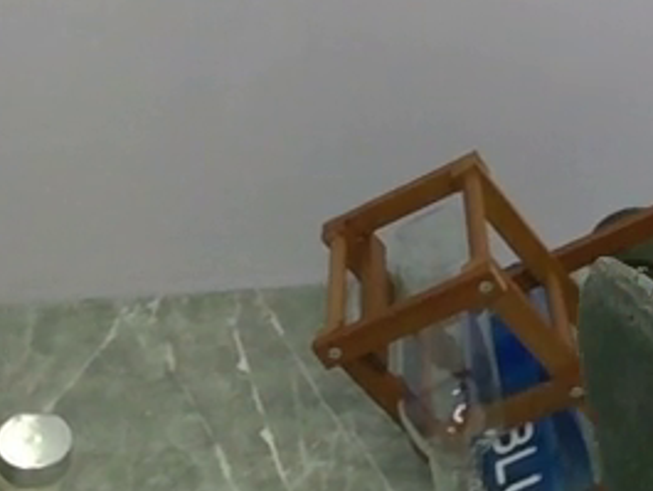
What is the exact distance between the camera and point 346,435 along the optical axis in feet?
2.71

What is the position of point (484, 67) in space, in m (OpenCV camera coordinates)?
(0.132, -0.149, 0.880)

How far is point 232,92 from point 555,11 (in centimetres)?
27.6

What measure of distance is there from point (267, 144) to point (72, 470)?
290 mm

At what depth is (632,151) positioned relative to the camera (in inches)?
38.92

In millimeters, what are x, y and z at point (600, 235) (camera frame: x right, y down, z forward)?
(193, -9, 753)

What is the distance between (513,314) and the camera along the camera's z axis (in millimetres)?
652

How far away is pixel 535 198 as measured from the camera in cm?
98.9

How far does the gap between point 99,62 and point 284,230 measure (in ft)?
0.76

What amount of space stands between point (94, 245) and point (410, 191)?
287mm

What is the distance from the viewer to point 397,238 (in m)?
0.82

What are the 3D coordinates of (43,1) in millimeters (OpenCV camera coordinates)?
(-198, -172, 732)

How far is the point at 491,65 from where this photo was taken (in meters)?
0.88

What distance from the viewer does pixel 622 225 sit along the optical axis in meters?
0.75

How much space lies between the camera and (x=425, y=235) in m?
0.82

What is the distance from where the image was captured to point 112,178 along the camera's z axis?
839 mm

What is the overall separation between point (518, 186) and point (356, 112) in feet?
0.63
